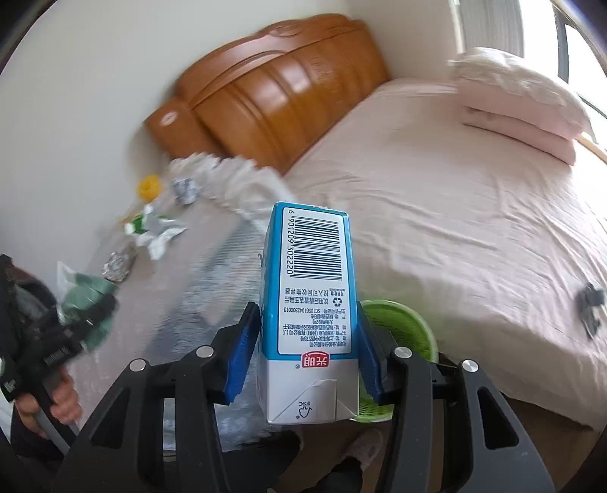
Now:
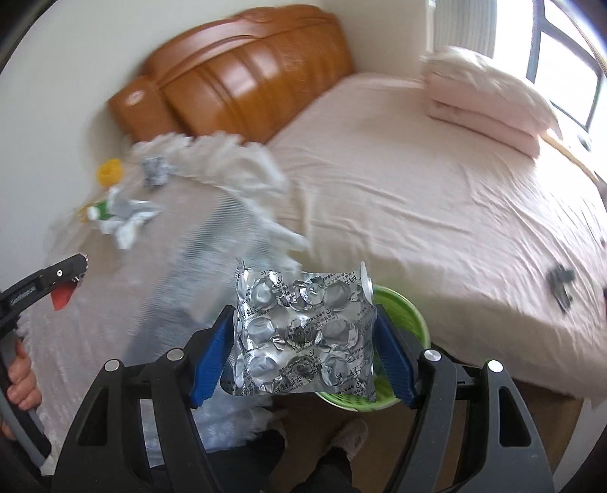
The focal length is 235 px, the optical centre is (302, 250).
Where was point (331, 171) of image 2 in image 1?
[361, 185]
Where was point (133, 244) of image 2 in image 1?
[162, 256]
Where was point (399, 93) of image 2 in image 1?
[433, 100]
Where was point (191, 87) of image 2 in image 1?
[222, 105]
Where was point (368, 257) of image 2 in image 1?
[388, 273]
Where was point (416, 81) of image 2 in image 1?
[450, 86]
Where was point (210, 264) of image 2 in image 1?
[223, 276]
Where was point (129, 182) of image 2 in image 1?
[165, 198]
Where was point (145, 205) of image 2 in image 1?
[173, 223]
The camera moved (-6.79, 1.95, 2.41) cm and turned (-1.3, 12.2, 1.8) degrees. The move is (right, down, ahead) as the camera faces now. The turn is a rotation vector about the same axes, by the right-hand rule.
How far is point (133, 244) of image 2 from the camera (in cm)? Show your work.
In image 1: (162, 256)
Lens distortion: too large to triangulate
Depth by eye ≈ 28.2 cm
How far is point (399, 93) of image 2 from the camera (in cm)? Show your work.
In image 1: (433, 100)
Lens distortion: too large to triangulate
Depth by eye ≈ 100.8 cm
